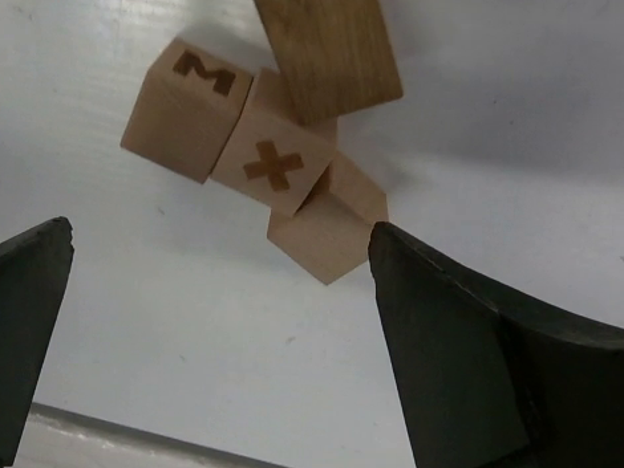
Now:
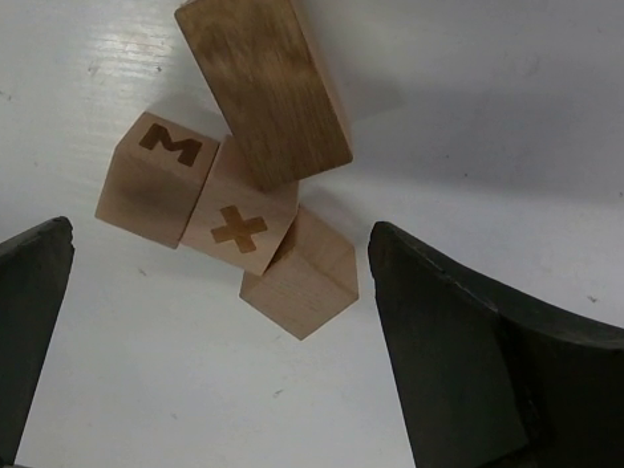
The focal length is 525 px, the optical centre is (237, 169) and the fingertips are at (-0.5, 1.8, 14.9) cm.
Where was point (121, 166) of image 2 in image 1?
[152, 92]
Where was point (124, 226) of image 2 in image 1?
[150, 156]
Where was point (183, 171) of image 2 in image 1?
[219, 101]
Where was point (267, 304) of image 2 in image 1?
[294, 246]
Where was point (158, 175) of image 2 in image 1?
[191, 104]
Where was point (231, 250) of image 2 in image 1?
[263, 188]
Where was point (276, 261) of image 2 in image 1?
[309, 202]
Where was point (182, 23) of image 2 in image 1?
out of view
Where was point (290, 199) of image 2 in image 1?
[330, 136]
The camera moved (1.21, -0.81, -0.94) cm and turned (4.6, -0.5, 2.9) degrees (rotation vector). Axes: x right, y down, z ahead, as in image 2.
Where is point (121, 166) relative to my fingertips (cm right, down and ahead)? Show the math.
Match in image 1: (152, 92)
Lens distortion: small
Corrected for the turn = (152, 92) rotated by (-4.6, 0.5, -2.9) degrees = (155, 139)
Disparity in x = 155 - 121 = 34 px
Pixels from centre = 155 - 237 = -82 px
Depth = (focal length * move right - pixels from centre * move ahead) / disparity = (525 * 1.21 - (-82) * (-0.94)) / 34 = (635.25 - 77.08) / 34 = 558.17 / 34 = 16.4 cm
Right of the camera = (x - centre x) * depth / focal length = (121 - 237) * 16.4 / 525 = -3.6 cm
Down from the camera = (y - centre y) * depth / focal length = (166 - 169) * 16.4 / 525 = -0.1 cm
From the fingertips = (right, down, depth) - fingertips = (-3.6, -0.1, 16.4) - (-0.5, 1.8, 14.9) = (-3.1, -1.9, 1.5) cm
Is that point where the fingertips would close? no
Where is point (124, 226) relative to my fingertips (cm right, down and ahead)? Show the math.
Match in image 1: (150, 156)
Lens distortion: small
Corrected for the turn = (150, 156) rotated by (-4.6, 0.5, -2.9) degrees = (155, 202)
Disparity in x = 155 - 124 = 31 px
Pixels from centre = 155 - 237 = -82 px
Depth = (focal length * move right - pixels from centre * move ahead) / disparity = (525 * 1.21 - (-82) * (-0.94)) / 31 = (635.25 - 77.08) / 31 = 558.17 / 31 = 18.0 cm
Right of the camera = (x - centre x) * depth / focal length = (124 - 237) * 18.0 / 525 = -3.9 cm
Down from the camera = (y - centre y) * depth / focal length = (226 - 169) * 18.0 / 525 = 2.0 cm
From the fingertips = (right, down, depth) - fingertips = (-3.9, 2.0, 18.0) - (-0.5, 1.8, 14.9) = (-3.4, 0.2, 3.1) cm
Is that point where the fingertips would close? no
